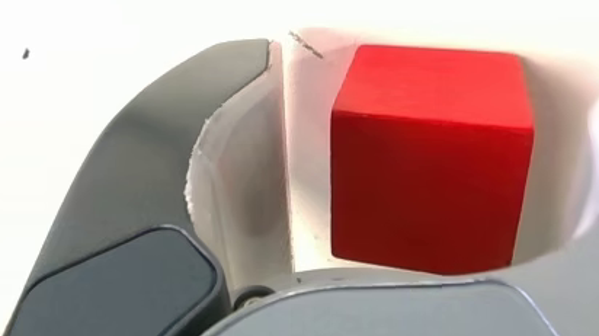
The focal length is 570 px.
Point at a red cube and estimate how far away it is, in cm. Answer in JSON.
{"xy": [432, 125], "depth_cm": 11.3}
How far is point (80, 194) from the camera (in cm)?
8.3
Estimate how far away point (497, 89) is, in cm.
12.5
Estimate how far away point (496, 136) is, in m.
0.11
